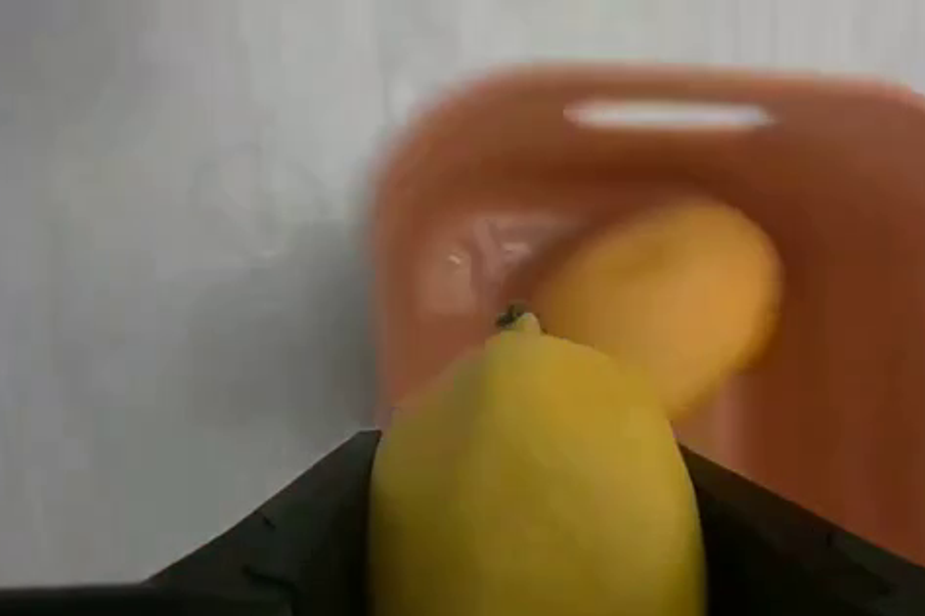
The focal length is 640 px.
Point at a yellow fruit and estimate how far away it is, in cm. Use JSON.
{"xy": [536, 550], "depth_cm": 7.2}
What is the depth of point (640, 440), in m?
0.080
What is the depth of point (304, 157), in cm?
18.5
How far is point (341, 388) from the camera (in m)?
0.196
